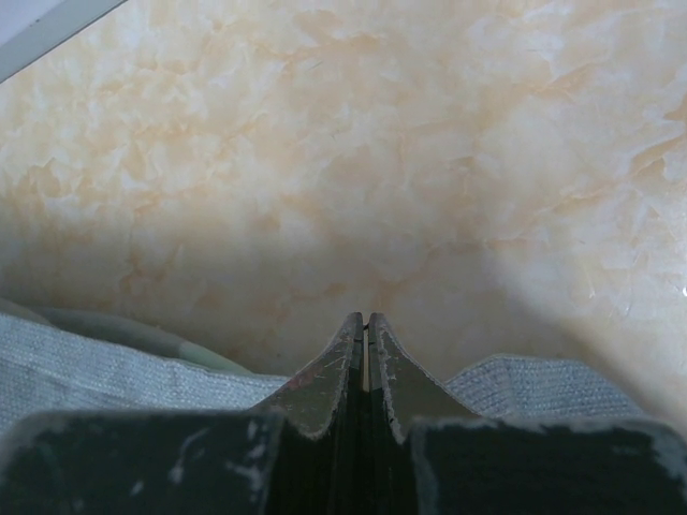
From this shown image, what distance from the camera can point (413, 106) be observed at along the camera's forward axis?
0.764 ft

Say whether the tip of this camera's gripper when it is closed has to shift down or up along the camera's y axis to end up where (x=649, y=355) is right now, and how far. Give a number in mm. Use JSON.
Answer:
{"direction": "down", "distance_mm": 25}

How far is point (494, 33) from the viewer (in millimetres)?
208

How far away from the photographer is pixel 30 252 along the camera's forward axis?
0.414 m

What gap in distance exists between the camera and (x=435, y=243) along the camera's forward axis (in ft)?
0.799

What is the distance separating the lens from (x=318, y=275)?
0.926 feet

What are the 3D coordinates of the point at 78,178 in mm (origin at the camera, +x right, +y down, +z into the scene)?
(-198, -59, 363)

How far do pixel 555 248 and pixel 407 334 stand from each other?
0.309ft

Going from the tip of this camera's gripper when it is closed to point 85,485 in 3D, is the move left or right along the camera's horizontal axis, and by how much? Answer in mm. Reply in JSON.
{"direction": "left", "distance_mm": 25}

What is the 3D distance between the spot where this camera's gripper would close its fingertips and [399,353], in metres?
0.043

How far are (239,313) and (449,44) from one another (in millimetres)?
210

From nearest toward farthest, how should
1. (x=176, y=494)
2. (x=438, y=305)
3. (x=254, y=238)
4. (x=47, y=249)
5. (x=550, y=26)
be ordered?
(x=176, y=494) → (x=550, y=26) → (x=438, y=305) → (x=254, y=238) → (x=47, y=249)

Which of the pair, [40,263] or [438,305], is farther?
[40,263]

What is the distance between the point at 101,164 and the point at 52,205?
72 mm

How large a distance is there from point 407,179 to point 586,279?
0.102 metres

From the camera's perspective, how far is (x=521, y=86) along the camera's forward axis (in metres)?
0.208

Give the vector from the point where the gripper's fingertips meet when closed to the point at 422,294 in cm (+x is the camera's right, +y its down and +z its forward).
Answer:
(3.6, -0.1, 10.5)

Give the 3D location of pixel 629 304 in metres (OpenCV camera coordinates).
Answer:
(0.134, 0.022, 0.205)

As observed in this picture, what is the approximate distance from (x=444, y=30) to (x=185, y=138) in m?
0.177

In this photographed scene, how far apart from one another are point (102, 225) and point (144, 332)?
0.283ft

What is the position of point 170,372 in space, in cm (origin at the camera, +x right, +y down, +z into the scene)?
(-8.3, 5.6, 23.1)

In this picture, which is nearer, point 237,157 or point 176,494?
point 176,494

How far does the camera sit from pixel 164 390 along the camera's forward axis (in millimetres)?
232

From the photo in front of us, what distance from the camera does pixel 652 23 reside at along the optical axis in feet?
0.587

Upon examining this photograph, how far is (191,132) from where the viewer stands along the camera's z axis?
30.3 cm

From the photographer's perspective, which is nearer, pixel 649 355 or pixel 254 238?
pixel 649 355

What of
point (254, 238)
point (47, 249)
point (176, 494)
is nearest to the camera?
point (176, 494)
